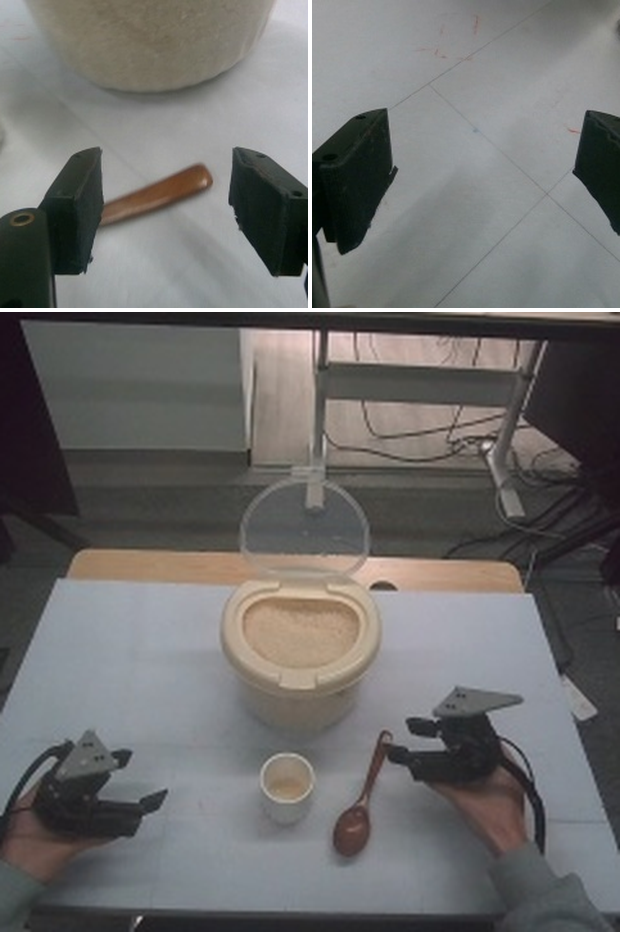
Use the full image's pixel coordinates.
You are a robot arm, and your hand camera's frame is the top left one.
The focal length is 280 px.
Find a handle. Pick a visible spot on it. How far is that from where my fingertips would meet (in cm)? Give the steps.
Where the fingertips would meet: at (164, 175), depth ≈ 11.2 cm
Handle: at (159, 193), depth ≈ 15.3 cm
Ahead = object depth - fingertip depth = 15.3 - 11.2 = 4.1 cm
Right of the fingertips ≈ 0.1 cm
Down from the fingertips ≈ 1.3 cm
Straight-line distance = √(ahead² + right² + down²) = √(4.1² + 0.1² + 1.3²) = 4.3 cm
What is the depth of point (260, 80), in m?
0.196
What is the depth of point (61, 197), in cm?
7.2
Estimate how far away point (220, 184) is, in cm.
15.5
